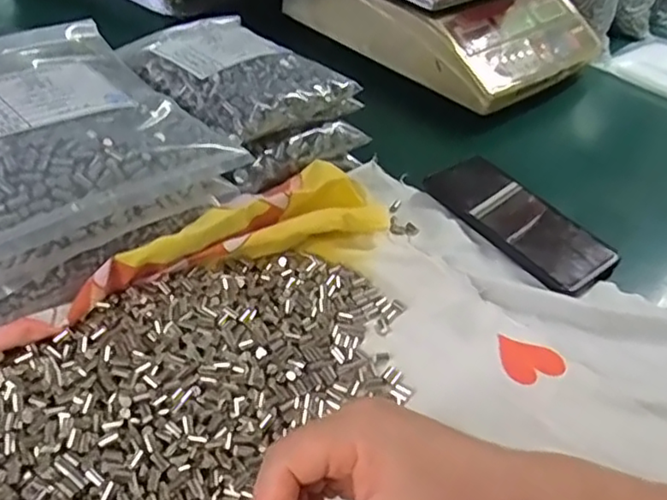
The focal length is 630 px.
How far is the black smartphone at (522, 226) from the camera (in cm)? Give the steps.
Opposite edges: (441, 170), (597, 281)
Actual size parallel to the image plane: about 16.6 cm
Size in pixels = sqrt((597 - 441)^2 + (281 - 170)^2) = 191 px
Depth = focal length * actual size / size in pixels = 630 * 16.6 / 191 = 54.8 cm
